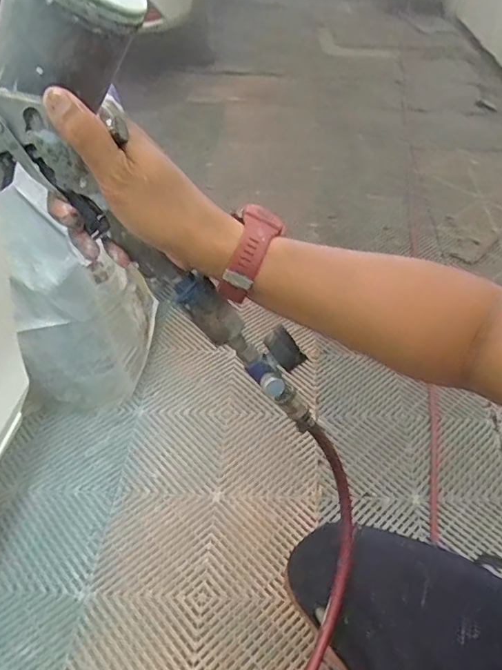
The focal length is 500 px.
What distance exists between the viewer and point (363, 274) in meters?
0.366

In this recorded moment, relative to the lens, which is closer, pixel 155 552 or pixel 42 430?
pixel 155 552

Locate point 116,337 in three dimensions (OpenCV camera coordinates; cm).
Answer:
(-27.0, 0.8, 104.8)

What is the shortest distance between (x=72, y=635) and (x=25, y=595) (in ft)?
0.388

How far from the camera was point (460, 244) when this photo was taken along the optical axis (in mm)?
1584

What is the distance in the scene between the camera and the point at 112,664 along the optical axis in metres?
0.772

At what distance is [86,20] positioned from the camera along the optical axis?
0.339 metres

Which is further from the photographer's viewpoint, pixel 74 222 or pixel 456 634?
pixel 456 634

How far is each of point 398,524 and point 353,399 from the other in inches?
12.15

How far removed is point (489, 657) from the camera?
43.8 cm

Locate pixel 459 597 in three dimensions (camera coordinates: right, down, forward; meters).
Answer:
(0.223, 0.281, 0.489)

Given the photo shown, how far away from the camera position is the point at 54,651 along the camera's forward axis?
78.5 cm

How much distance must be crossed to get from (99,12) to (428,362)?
0.328m

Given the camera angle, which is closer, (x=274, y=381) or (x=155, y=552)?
(x=274, y=381)

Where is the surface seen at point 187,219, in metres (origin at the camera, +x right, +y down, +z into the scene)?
(-0.042, -0.080, 0.363)

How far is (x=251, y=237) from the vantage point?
14.79 inches

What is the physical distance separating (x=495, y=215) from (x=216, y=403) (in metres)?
1.220

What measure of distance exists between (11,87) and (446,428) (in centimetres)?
96.4

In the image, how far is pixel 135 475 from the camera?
1029 millimetres

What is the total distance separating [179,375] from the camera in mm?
1206

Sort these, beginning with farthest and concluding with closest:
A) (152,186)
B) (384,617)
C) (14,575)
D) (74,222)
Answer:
(14,575)
(384,617)
(74,222)
(152,186)

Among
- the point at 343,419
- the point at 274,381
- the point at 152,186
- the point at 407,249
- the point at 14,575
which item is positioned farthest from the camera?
the point at 407,249

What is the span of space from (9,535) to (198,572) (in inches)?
14.18
